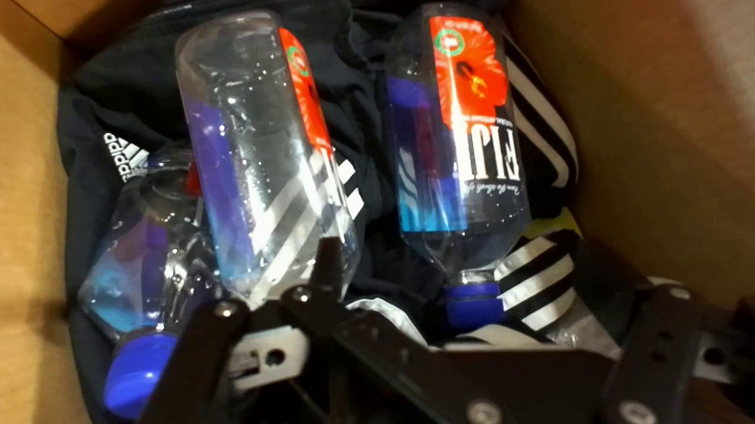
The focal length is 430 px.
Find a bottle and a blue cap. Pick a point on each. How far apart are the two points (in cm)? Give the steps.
Bottle: at (460, 171), depth ≈ 22.0 cm
Blue cap: at (473, 302), depth ≈ 23.2 cm
Gap in the image plane ≈ 7.0 cm
Depth gap = 23.2 - 22.0 = 1.2 cm
Straight-line distance = √(gap in the image plane² + depth gap²) = √(7.0² + 1.2²) = 7.1 cm
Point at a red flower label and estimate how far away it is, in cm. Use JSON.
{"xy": [473, 87], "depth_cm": 23.1}
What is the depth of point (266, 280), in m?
0.19
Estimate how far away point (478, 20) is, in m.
0.24
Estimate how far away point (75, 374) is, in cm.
20.3
